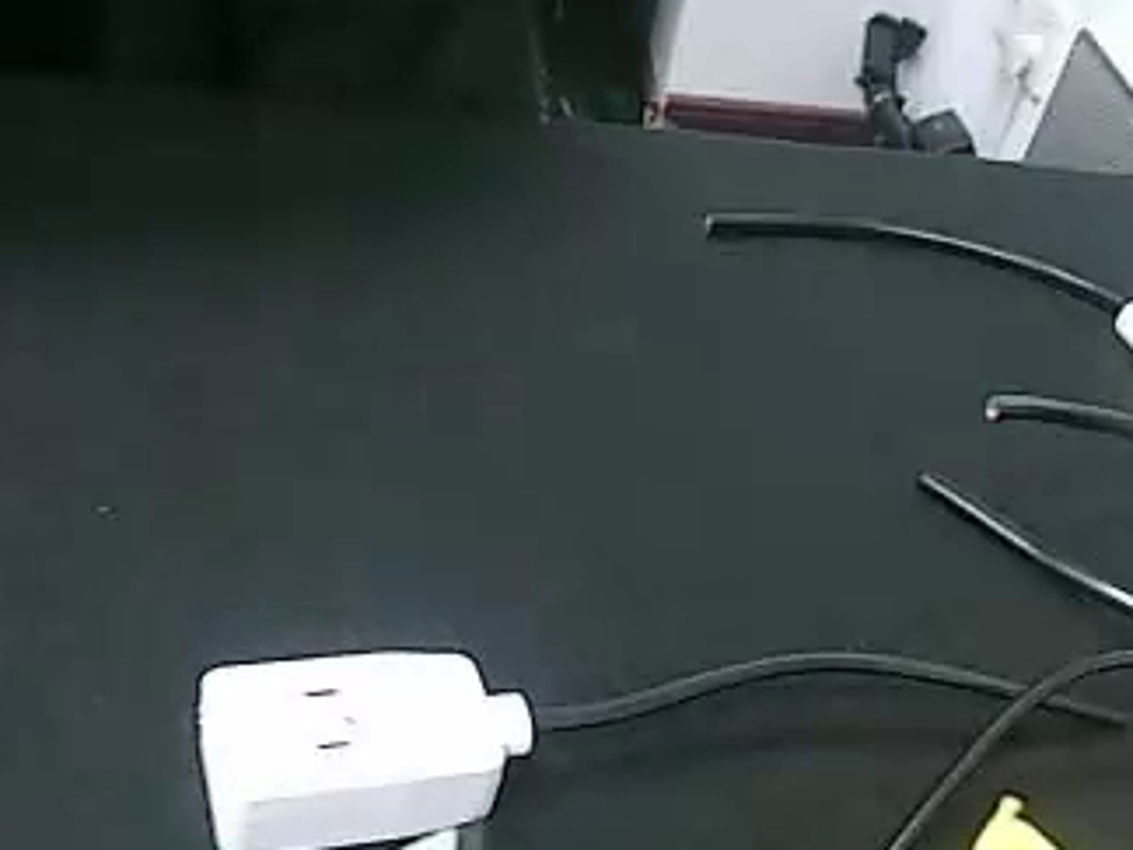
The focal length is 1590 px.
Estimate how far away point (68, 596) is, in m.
0.305
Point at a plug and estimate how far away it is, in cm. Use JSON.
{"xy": [365, 746], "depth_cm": 26.7}
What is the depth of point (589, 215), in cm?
42.1
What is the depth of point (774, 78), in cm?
160.7
